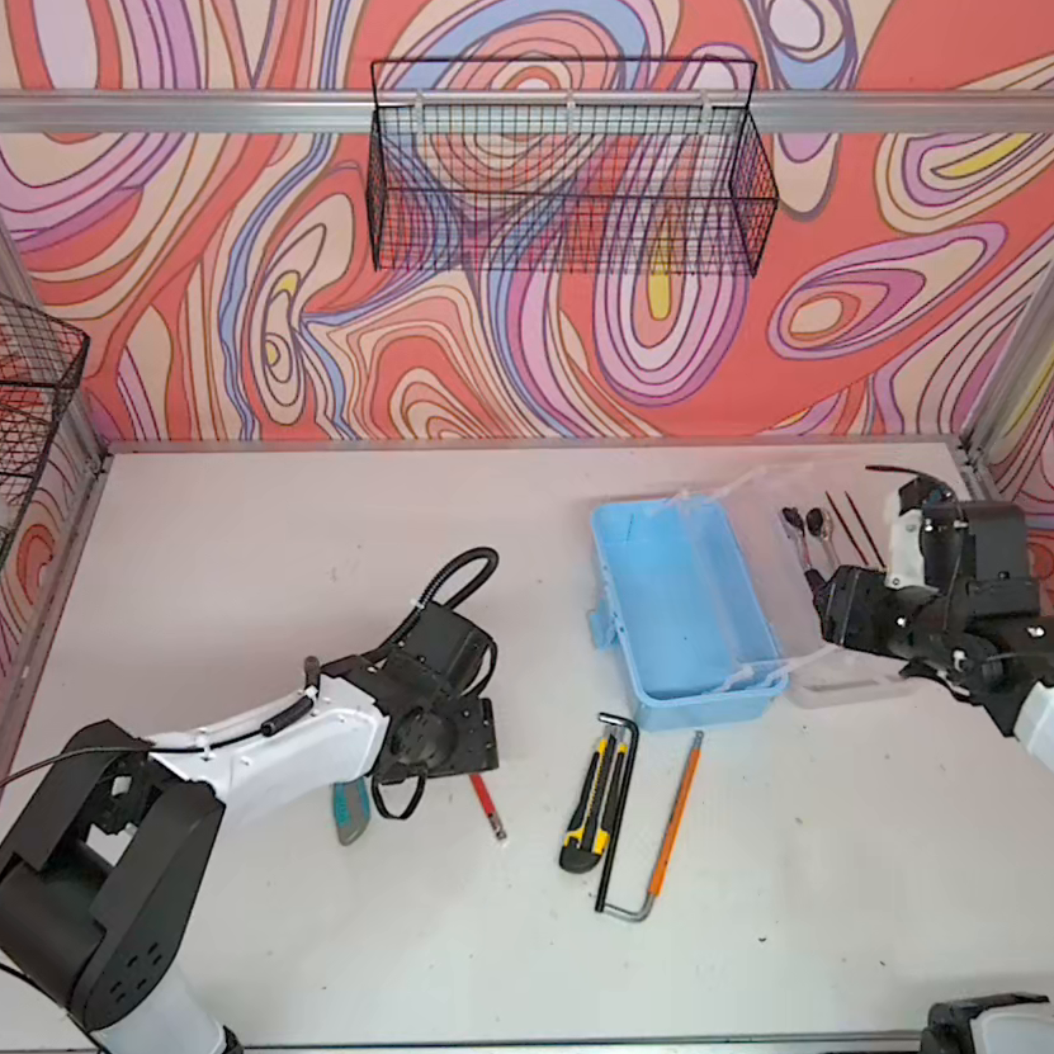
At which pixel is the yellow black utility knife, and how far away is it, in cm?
(589, 833), 88.7 cm
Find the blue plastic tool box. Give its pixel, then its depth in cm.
(689, 641), 104.1 cm
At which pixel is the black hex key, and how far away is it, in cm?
(631, 759), 94.7 cm
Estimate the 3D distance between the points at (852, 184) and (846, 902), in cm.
74.5
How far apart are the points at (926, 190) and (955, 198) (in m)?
0.038
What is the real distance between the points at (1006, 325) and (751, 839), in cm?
72.0
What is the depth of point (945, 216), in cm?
104.1
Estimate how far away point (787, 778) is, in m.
0.941
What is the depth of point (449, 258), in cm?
107.8
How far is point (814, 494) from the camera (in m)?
1.048
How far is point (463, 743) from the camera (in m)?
0.828
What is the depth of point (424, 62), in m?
0.910
